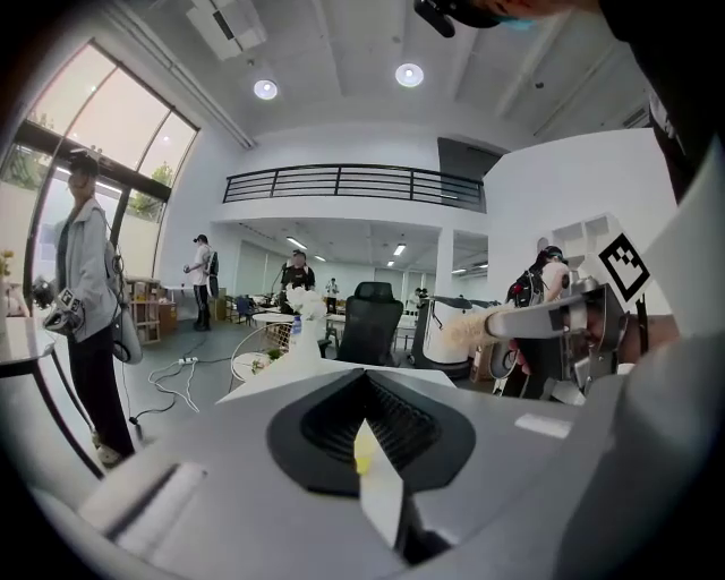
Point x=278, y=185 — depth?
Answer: 327.4 centimeters from the camera.
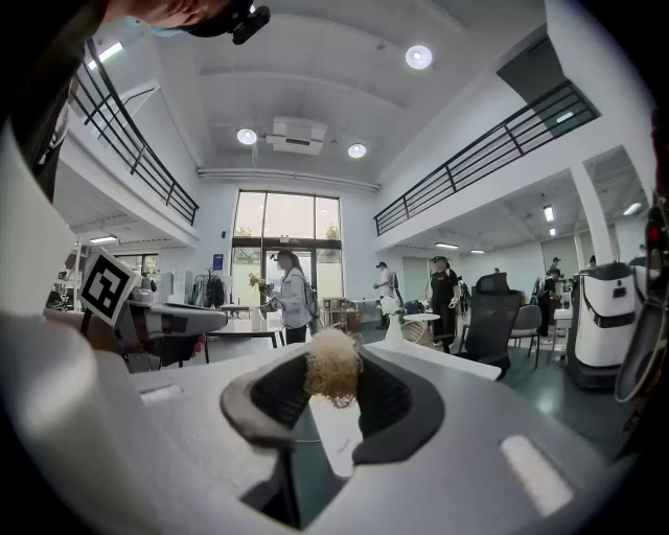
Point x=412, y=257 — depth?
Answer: 574.3 centimeters from the camera.
